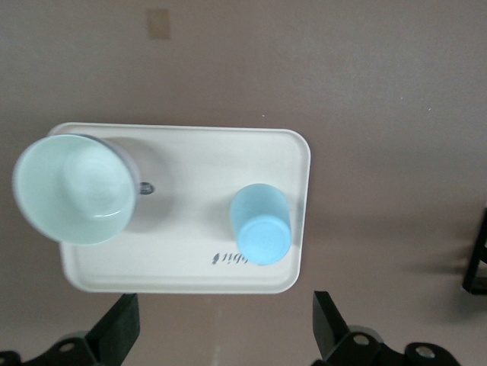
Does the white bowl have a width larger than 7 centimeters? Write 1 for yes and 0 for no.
1
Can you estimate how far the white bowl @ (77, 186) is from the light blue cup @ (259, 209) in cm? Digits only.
21.4
